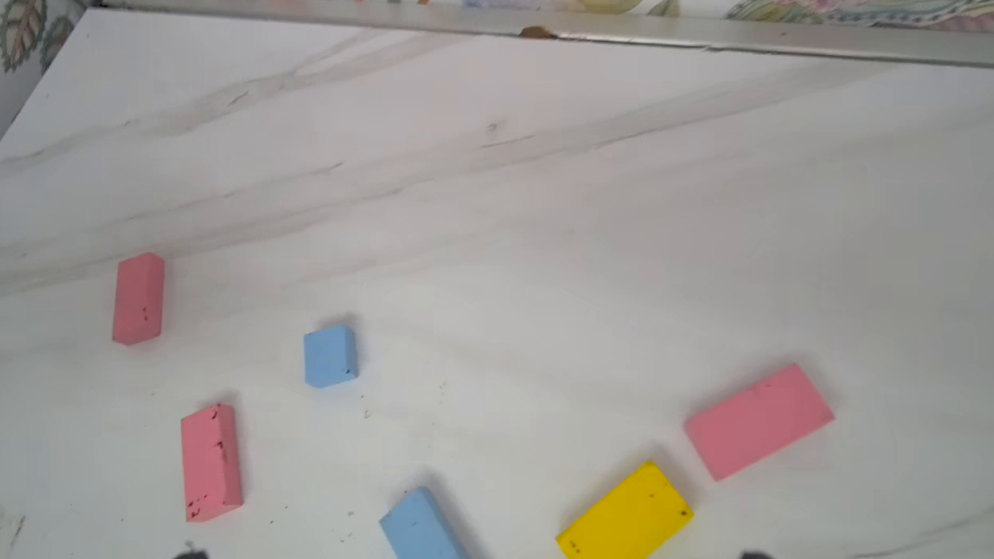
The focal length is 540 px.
Direction in the image for moving the yellow block located at (636, 517) to the pink block located at (779, 411)? Answer up or down.
up

Keeping the camera still, which direction would the pink block located at (779, 411) have to move to be centred left-to-right in the image? Answer left or right.
left

